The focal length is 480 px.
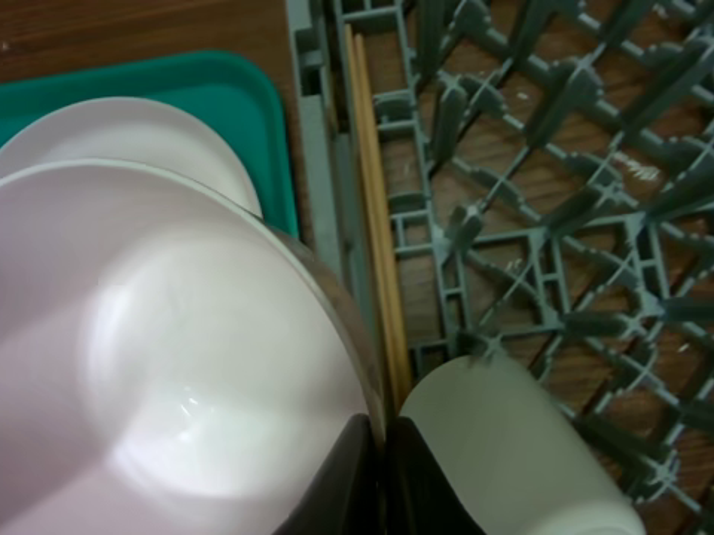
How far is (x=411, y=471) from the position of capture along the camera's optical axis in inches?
2.73

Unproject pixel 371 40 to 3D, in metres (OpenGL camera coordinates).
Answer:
(0.009, 0.138, -0.292)

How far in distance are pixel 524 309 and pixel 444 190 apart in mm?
81

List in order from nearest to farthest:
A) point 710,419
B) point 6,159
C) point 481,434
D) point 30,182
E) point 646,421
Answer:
point 30,182 → point 481,434 → point 710,419 → point 646,421 → point 6,159

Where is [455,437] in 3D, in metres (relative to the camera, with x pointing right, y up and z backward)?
(0.038, -0.065, -0.184)

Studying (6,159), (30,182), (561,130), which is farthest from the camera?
(6,159)

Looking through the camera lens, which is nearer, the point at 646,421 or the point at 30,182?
the point at 30,182

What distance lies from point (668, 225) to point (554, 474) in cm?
15.9

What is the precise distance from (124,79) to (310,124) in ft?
0.584

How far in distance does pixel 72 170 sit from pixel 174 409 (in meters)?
0.073

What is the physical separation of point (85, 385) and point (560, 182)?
0.244 metres

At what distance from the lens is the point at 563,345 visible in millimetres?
254

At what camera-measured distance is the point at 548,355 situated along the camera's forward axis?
0.247 meters

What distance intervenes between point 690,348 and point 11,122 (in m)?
0.431

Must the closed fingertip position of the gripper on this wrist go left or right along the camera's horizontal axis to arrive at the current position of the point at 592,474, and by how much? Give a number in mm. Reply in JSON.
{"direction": "right", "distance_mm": 76}

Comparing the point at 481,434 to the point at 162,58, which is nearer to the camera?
the point at 481,434

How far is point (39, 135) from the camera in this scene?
0.294 metres

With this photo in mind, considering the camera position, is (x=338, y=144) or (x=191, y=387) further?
(x=338, y=144)

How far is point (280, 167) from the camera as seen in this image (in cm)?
27.9

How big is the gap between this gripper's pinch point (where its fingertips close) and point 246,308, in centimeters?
5.8

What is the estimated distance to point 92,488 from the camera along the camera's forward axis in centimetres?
13.9

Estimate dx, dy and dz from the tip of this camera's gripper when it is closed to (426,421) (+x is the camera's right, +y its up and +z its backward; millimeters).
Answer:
(24, -29, -103)

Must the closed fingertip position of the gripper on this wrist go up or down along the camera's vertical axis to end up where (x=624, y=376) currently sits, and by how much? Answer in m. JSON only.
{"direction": "down", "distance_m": 0.020}

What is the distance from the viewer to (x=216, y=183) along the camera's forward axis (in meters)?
0.291

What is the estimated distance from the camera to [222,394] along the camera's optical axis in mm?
140

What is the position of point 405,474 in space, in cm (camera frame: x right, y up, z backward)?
(0.7, -3.0, -6.9)

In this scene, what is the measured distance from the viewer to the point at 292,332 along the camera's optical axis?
0.131 m
